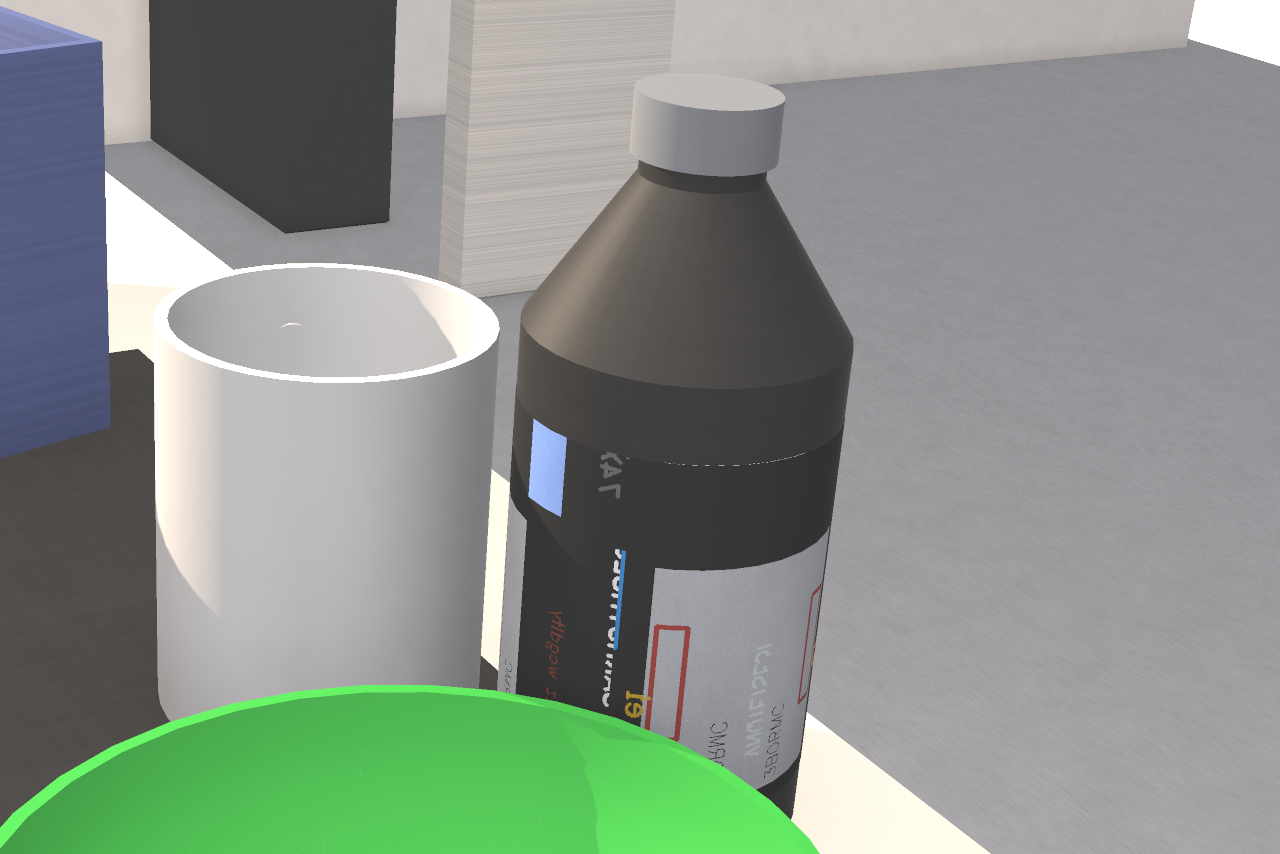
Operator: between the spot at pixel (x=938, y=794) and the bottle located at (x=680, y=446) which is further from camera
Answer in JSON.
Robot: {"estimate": "spot at pixel (x=938, y=794)"}
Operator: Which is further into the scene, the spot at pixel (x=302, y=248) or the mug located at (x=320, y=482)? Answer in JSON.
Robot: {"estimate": "spot at pixel (x=302, y=248)"}
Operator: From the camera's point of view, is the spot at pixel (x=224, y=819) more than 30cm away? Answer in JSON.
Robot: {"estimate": true}
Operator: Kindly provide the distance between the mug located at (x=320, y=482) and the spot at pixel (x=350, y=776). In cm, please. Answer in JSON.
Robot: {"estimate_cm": 6.3}
